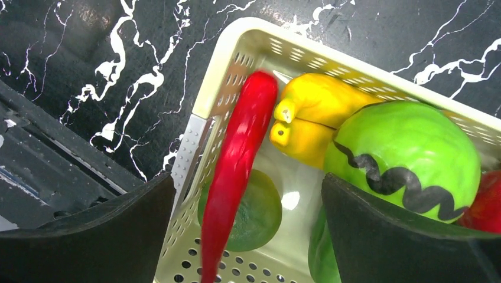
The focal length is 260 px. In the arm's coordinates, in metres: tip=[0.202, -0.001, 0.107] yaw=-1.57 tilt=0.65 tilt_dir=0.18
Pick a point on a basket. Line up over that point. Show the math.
Basket: at (277, 259)
Spot straight below the gripper: (253, 161)
Gap right in the picture ~ 0.017 m
Gap up in the picture ~ -0.126 m
Picture right, in the arm's axes = (cos(yaw), sin(yaw)) = (cos(-1.57), sin(-1.57)) = (0.001, -1.000)
Picture up, in the arm's axes = (-sin(yaw), cos(yaw)) = (1.000, 0.001)
Move = gap right * picture right + gap up * picture up = 0.017 * (0.001, -1.000) + (-0.126) * (1.000, 0.001) = (-0.126, -0.017) m
Target = tip + move = (0.202, -0.001) + (-0.126, -0.017) = (0.076, -0.018) m
Distance to move = sqrt((-0.126)**2 + (-0.017)**2) = 0.127 m
Lined up already (within 0.02 m)? 0.127 >= 0.02, so no
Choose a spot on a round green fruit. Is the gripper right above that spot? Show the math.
Round green fruit: at (402, 152)
Spot straight below the gripper: (253, 161)
Gap right in the picture ~ 0.078 m
Gap up in the picture ~ 0.019 m
Picture right, in the arm's axes = (cos(yaw), sin(yaw)) = (cos(-1.57), sin(-1.57)) = (0.001, -1.000)
Picture up, in the arm's axes = (-sin(yaw), cos(yaw)) = (1.000, 0.001)
Move = gap right * picture right + gap up * picture up = 0.078 * (0.001, -1.000) + 0.019 * (1.000, 0.001) = (0.019, -0.078) m
Target = tip + move = (0.202, -0.001) + (0.019, -0.078) = (0.221, -0.079) m
Distance to move = sqrt(0.019**2 + (-0.078)**2) = 0.080 m
Lined up (within 0.02 m)? 0.080 >= 0.02, so no
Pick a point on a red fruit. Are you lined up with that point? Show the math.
Red fruit: at (481, 218)
Spot straight below the gripper: (253, 161)
Gap right in the picture ~ 0.162 m
Gap up in the picture ~ -0.042 m
Picture right, in the arm's axes = (cos(yaw), sin(yaw)) = (cos(-1.57), sin(-1.57)) = (0.001, -1.000)
Picture up, in the arm's axes = (-sin(yaw), cos(yaw)) = (1.000, 0.001)
Move = gap right * picture right + gap up * picture up = 0.162 * (0.001, -1.000) + (-0.042) * (1.000, 0.001) = (-0.042, -0.162) m
Target = tip + move = (0.202, -0.001) + (-0.042, -0.162) = (0.160, -0.163) m
Distance to move = sqrt((-0.042)**2 + (-0.162)**2) = 0.167 m
Lined up (within 0.02 m)? 0.167 >= 0.02, so no
